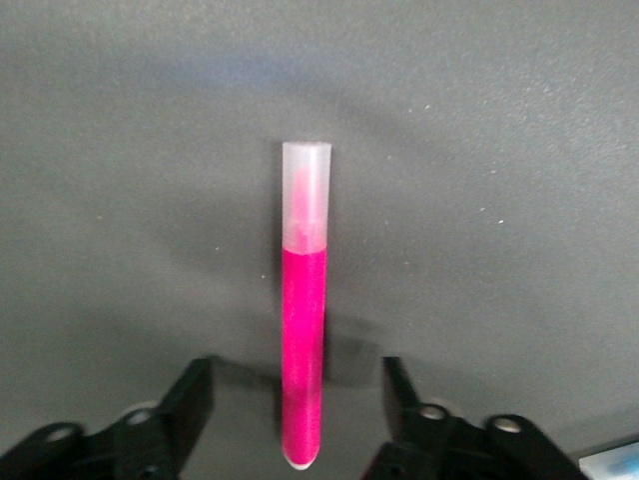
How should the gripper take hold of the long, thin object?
Close the fingers gently across its narrow width, near the middle of its length.
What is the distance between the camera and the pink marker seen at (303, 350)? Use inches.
Roughly 5.6 inches.
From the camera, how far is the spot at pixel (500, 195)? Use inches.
Roughly 5.5 inches.
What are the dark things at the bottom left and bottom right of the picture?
They are the black fingers of the gripper.
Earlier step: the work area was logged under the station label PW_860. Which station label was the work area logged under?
PW_860
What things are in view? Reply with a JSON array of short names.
["pink tube-shaped object with a translucent cap", "black gripper fingers", "grey surface", "white and light blue object at the edge"]
